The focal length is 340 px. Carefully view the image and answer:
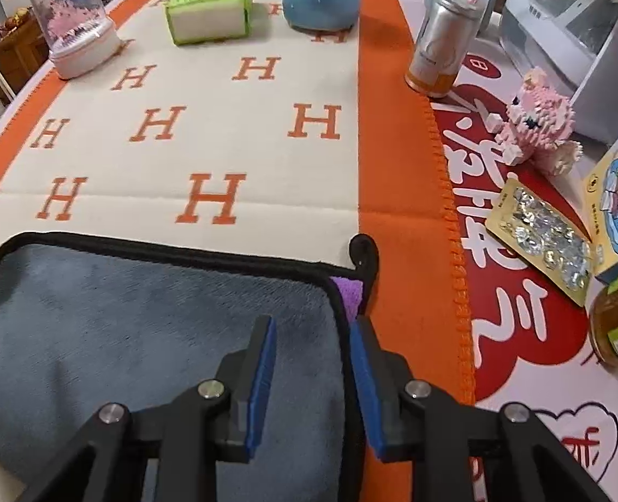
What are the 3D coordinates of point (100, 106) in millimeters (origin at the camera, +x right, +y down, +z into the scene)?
(-232, -157, 291)

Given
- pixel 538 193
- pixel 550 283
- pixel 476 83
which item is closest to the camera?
pixel 550 283

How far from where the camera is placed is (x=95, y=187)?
24.2cm

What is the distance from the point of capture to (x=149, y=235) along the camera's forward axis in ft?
0.73

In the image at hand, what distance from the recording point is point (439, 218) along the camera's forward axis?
23.9 cm

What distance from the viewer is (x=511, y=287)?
21.6cm

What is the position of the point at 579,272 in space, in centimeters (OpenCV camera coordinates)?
(22.9, 2.1, 21.5)

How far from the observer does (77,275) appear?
0.642ft

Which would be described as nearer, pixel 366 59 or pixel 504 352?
pixel 504 352

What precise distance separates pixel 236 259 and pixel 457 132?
23.7cm

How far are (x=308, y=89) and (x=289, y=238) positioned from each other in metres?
0.17

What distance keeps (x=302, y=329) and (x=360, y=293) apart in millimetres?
42

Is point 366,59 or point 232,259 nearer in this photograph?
point 232,259

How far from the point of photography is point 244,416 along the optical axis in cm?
6.9

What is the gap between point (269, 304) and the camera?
0.626ft

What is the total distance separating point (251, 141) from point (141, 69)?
207mm

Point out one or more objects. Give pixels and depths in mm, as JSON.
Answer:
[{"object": "pink block toy", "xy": [537, 125], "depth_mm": 230}, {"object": "metal can", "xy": [448, 37], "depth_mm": 245}, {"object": "purple underside", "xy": [348, 292], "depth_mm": 197}]

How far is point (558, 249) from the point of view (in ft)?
0.73
